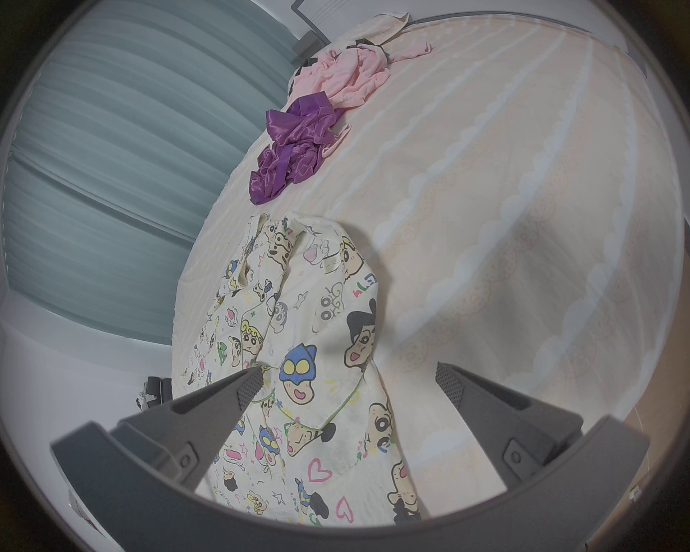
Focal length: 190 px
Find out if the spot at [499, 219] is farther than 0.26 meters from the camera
no
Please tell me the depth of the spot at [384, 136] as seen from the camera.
0.205 meters from the camera.
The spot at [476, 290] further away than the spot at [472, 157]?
no
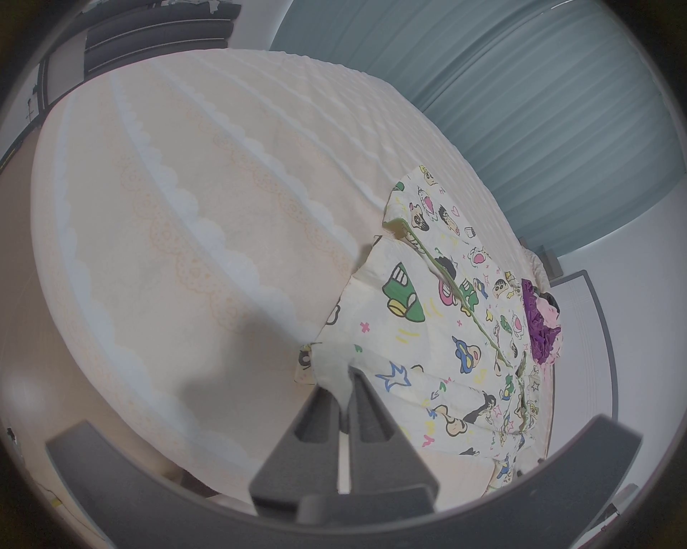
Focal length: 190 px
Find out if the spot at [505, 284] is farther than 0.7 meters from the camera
no
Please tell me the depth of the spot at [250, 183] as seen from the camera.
0.120 meters from the camera.
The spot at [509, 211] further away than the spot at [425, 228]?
yes
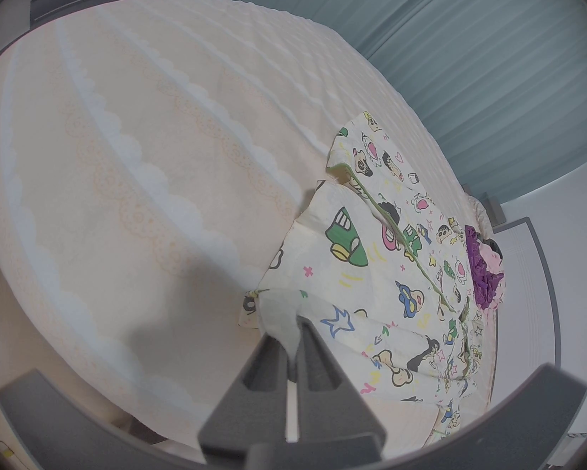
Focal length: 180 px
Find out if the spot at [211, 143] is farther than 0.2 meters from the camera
no
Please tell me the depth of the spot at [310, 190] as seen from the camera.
0.156 meters from the camera.
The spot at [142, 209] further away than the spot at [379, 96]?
no
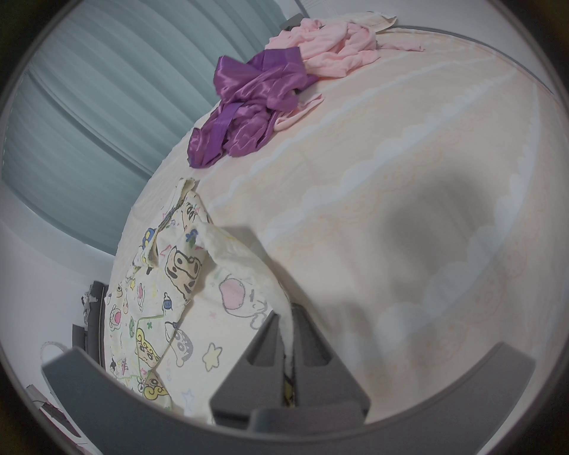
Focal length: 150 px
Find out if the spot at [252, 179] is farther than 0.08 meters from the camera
yes
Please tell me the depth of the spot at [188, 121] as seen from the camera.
0.957 meters from the camera.
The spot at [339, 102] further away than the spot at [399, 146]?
yes
